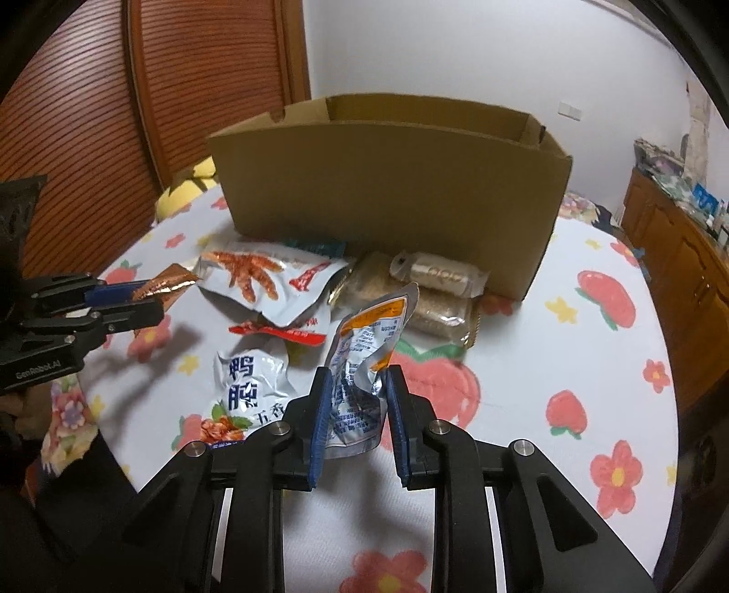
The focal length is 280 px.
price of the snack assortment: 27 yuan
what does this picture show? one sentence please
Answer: a black robot gripper is holding a shiny packet above a table with a fruit and flower print, with more packets and an open cardboard box behind it and another black robot arm at the left.
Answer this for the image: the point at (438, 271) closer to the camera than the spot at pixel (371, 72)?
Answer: yes
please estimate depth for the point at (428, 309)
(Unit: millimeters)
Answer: roughly 177 millimetres
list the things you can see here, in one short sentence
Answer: there's a cardboard box, several plastic packets, two black robot grippers, a printed table covering and a wooden cabinet.
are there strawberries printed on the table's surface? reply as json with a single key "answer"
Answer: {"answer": "yes"}
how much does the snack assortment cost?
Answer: 27 yuan
